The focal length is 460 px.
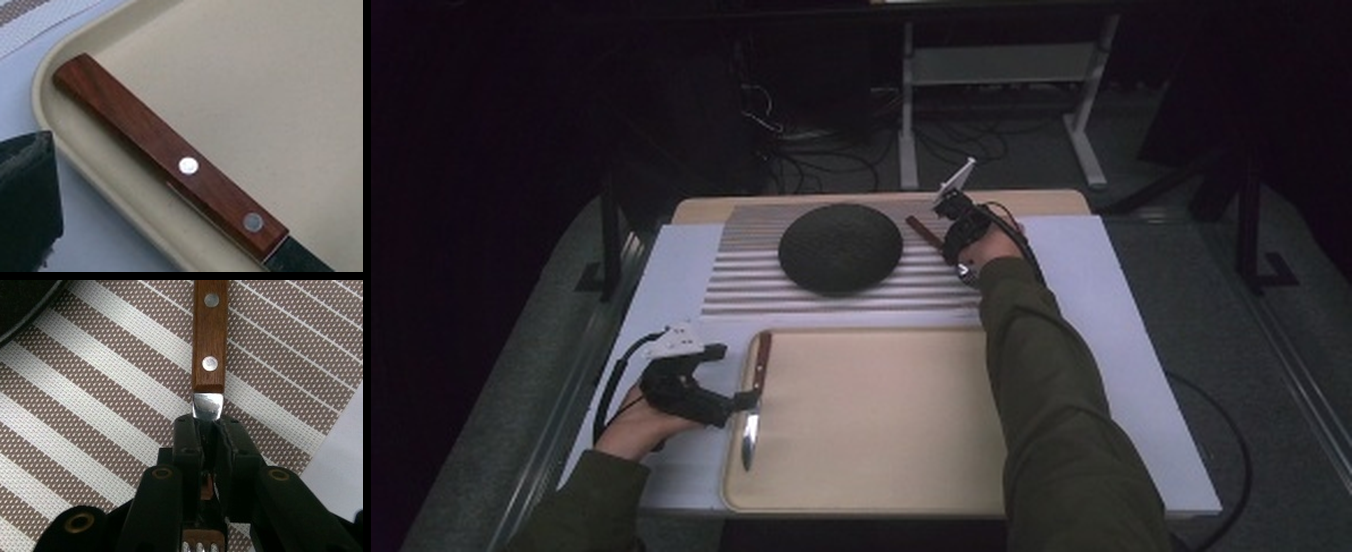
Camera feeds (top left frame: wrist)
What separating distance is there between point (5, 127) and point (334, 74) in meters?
0.128

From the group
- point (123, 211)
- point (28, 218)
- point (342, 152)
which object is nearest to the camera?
point (28, 218)

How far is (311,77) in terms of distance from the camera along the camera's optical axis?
0.183 meters

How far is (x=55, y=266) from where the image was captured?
0.144 metres

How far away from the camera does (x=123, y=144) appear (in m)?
0.164

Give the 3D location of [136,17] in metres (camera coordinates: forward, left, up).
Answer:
(0.192, 0.018, 0.049)

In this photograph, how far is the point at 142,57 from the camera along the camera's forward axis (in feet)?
0.615

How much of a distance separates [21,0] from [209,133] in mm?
106

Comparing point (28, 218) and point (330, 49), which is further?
point (330, 49)

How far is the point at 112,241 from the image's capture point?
0.149 m

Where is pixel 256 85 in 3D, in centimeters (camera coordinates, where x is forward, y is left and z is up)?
(18.1, -3.0, 2.0)

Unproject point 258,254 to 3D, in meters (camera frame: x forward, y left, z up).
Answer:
(0.137, -0.023, -0.035)

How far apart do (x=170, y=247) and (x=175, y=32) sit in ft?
0.320

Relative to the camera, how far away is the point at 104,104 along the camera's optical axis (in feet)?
0.534

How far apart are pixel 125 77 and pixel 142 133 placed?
35 mm

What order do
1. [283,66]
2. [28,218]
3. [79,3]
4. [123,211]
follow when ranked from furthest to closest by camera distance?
[79,3] > [283,66] > [123,211] > [28,218]

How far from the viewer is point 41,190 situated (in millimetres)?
84

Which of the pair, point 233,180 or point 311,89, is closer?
point 233,180

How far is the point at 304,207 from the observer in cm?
15.2

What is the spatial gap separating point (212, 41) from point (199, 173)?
6.9 centimetres

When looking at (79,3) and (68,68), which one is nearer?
(68,68)

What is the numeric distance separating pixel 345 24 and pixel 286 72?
0.143ft

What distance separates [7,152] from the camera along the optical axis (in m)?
0.081
